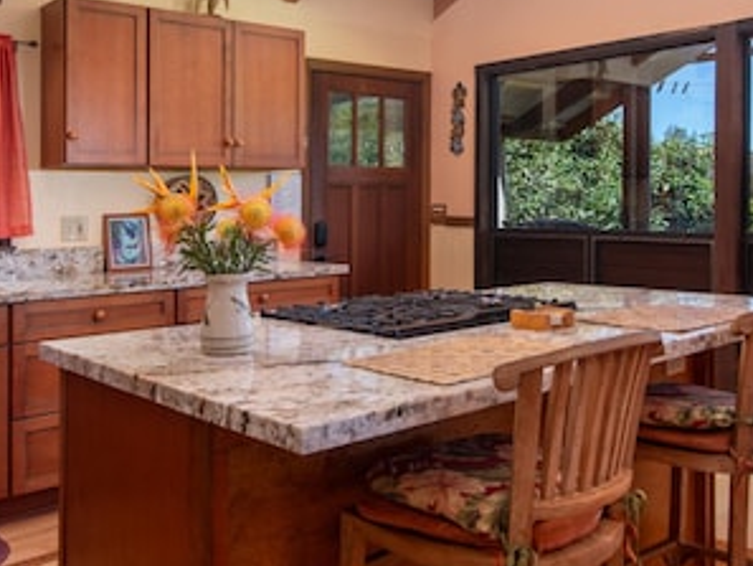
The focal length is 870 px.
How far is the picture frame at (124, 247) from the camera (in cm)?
419.5
